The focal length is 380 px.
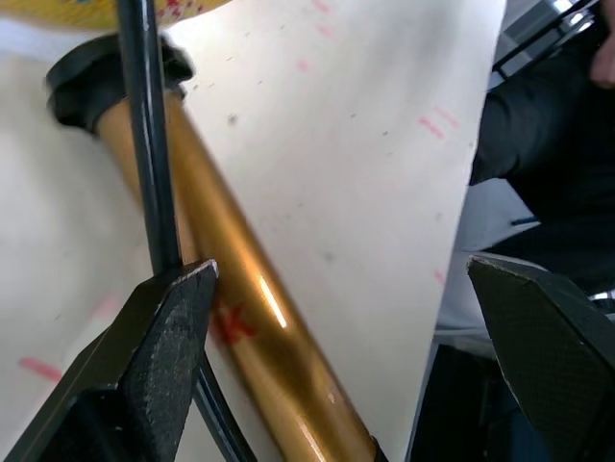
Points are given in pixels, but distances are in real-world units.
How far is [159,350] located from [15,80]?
11.8 cm

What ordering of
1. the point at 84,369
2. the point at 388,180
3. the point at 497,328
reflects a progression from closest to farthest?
the point at 84,369 < the point at 497,328 < the point at 388,180

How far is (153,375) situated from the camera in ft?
0.210

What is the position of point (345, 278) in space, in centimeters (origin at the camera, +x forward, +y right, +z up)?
(16.8, 1.6, -2.1)

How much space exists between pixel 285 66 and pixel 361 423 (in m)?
0.165

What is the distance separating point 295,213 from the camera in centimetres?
16.7

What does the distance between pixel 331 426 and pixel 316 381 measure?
0.013 m

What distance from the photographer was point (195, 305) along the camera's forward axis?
0.283ft

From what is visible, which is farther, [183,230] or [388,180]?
[388,180]

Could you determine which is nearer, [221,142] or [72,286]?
[72,286]

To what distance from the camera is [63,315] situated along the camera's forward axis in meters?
0.113

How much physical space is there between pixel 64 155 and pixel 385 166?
148 millimetres

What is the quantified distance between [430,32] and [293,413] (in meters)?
0.276

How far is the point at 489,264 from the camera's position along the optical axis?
9.6cm

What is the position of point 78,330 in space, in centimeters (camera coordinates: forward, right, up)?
(11.3, -6.9, -3.0)

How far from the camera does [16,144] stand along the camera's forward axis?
0.396ft

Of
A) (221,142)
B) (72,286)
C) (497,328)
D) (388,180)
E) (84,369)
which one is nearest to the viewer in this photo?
(84,369)

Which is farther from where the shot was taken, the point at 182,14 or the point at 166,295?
the point at 182,14

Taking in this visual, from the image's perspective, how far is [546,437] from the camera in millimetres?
70

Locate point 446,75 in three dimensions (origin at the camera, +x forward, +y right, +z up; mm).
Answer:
(268, 98, 111)

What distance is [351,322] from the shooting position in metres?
0.162

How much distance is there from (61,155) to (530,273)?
0.469 feet

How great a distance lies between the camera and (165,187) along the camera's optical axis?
0.286ft
